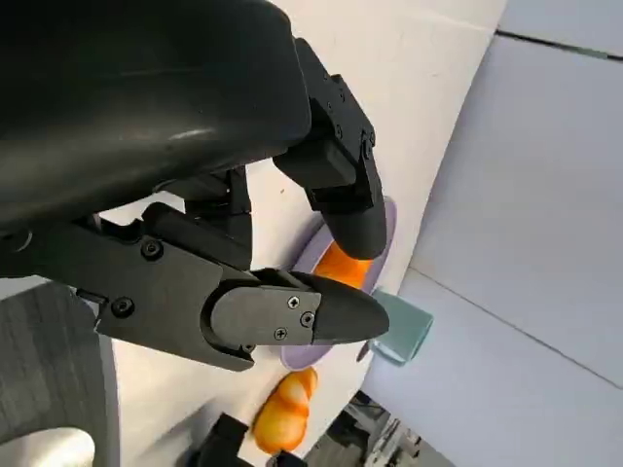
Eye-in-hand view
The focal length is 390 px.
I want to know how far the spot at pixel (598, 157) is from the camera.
0.468 meters
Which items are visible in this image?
Black robotic gripper, purple dish, orange bread-like items, pale green cup-like object, white table
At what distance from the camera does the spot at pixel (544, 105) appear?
0.489 meters
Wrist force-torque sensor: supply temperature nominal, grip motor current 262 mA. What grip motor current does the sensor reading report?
262 mA
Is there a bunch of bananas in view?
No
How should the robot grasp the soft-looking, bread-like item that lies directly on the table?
Gently, with light pressure to avoid squashing it
